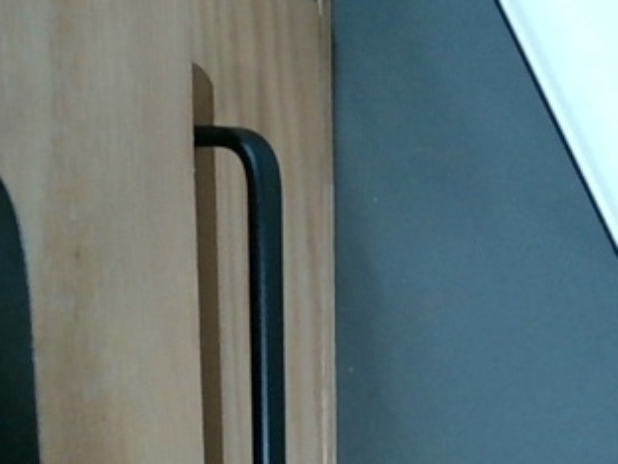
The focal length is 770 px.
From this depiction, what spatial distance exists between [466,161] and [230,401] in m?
0.156

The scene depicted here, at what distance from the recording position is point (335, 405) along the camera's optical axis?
399 millimetres

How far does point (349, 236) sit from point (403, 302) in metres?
0.042

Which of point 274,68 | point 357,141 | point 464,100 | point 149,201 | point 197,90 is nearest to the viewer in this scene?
point 149,201

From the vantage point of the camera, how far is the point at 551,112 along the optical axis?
334 millimetres

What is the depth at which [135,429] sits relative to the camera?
20.0cm

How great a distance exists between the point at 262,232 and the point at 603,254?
163 millimetres

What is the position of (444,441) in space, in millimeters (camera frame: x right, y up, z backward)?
(67, -103, -373)

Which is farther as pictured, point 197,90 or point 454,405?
point 454,405

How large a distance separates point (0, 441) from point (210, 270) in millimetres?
162

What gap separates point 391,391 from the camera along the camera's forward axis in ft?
1.256

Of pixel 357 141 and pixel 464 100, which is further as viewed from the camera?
pixel 357 141

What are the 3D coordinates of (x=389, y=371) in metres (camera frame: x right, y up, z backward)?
(0.040, -0.070, -0.382)

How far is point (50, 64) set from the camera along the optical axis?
18.2 cm

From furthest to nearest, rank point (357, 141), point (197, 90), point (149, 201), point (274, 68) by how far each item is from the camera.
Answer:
point (357, 141) > point (274, 68) > point (197, 90) > point (149, 201)

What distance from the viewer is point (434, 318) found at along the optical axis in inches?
14.50

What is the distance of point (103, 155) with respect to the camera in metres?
0.196

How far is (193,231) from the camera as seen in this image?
0.746 feet

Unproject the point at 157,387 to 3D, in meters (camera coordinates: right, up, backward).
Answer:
(-0.042, -0.043, -0.209)

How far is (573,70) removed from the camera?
326 mm

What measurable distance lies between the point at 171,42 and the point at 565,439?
0.250 m

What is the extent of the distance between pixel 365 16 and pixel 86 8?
0.649ft

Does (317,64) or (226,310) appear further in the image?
(317,64)
